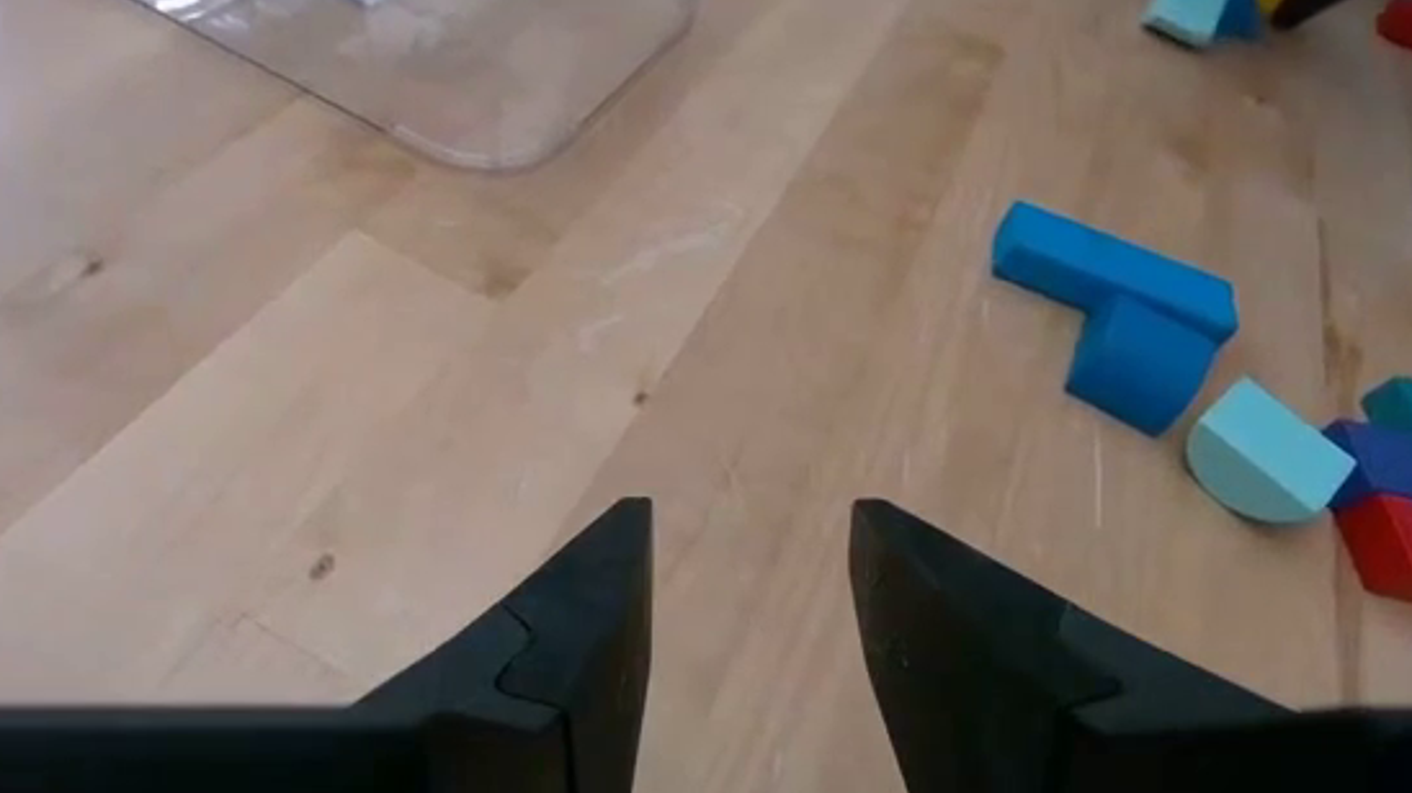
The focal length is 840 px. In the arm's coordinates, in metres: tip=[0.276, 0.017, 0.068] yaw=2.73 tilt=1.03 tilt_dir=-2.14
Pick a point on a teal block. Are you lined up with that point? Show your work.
Teal block: pixel (1266, 462)
Spot straight below the gripper: (628, 722)
Gap right in the image ≈ 0.166 m
Gap up in the image ≈ 0.071 m
Image right, in the arm's axes = (cos(yaw), sin(yaw)) = (cos(2.73), sin(2.73)) = (-0.916, 0.400)
Image up, in the arm's axes = (-sin(yaw), cos(yaw)) = (-0.400, -0.916)
Move = gap right × image right + gap up × image up = 0.166 × (-0.916, 0.400) + 0.071 × (-0.400, -0.916) = (-0.180, 0.001) m
New position = tip + move = (0.276, 0.017) + (-0.180, 0.001) = (0.096, 0.018) m
Length of the move = √((-0.180)² + 0.001²) = 0.180 m
Lined up (within 0.02 m)? 0.180 ≥ 0.02, so no
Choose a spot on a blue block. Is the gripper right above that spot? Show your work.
Blue block: pixel (1060, 256)
Spot straight below the gripper: (628, 722)
Gap right in the image ≈ 0.128 m
Gap up in the image ≈ 0.144 m
Image right, in the arm's axes = (cos(yaw), sin(yaw)) = (cos(2.73), sin(2.73)) = (-0.916, 0.400)
Image up, in the arm's axes = (-sin(yaw), cos(yaw)) = (-0.400, -0.916)
Move = gap right × image right + gap up × image up = 0.128 × (-0.916, 0.400) + 0.144 × (-0.400, -0.916) = (-0.175, -0.081) m
New position = tip + move = (0.276, 0.017) + (-0.175, -0.081) = (0.101, -0.064) m
Length of the move = √((-0.175)² + (-0.081)²) = 0.193 m
Lined up (within 0.02 m)? 0.193 ≥ 0.02, so no
